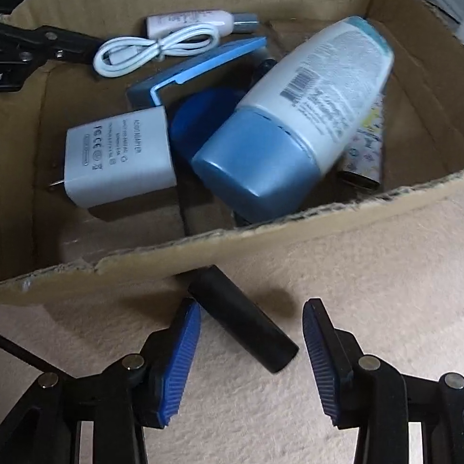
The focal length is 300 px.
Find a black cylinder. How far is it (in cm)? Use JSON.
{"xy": [213, 289], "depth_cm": 12.0}
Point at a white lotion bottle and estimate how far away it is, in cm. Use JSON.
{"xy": [226, 22], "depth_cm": 15.3}
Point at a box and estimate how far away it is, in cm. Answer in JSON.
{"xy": [14, 242], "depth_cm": 10.5}
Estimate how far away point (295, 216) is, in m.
0.07
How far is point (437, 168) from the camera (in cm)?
15.5
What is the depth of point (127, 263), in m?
0.07
